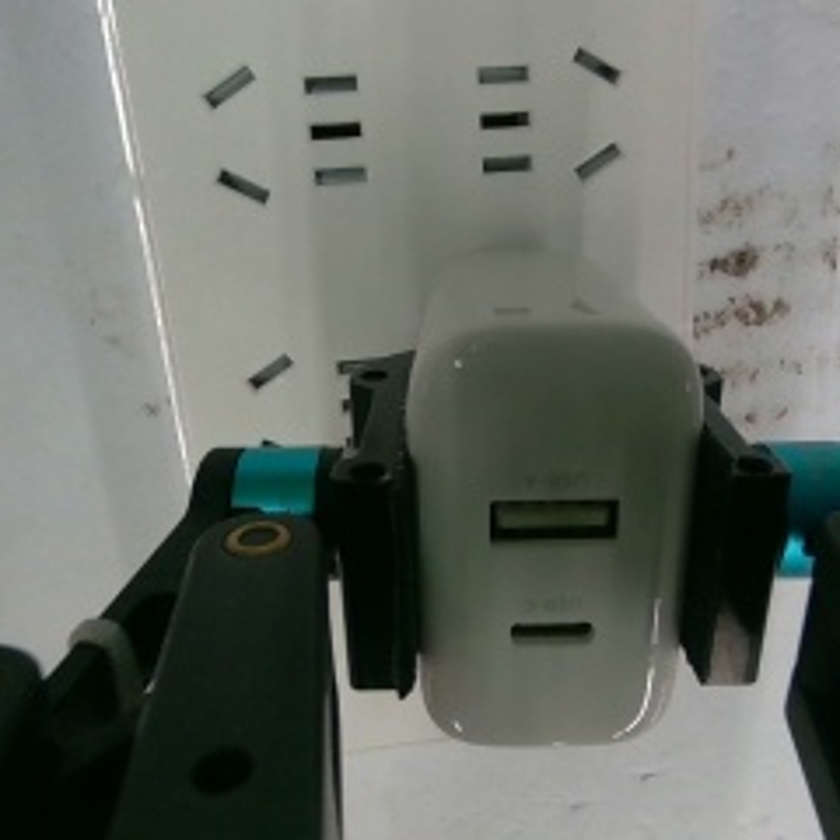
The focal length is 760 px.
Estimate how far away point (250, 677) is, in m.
0.06
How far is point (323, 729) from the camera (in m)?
0.05
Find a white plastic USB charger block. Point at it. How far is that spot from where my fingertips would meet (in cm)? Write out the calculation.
Where the fingertips would meet: pixel (513, 477), depth ~ 11.2 cm
White plastic USB charger block: pixel (554, 386), depth ~ 8.1 cm
Forward = object depth - fingertip depth = 8.1 - 11.2 = -3.1 cm
Right of the fingertips ~ 0.2 cm
Down from the fingertips ~ -1.2 cm
Total distance = sqrt(forward**2 + right**2 + down**2) = sqrt((-3.1)**2 + 0.2**2 + (-1.2)**2) = 3.3 cm
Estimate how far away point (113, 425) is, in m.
0.15
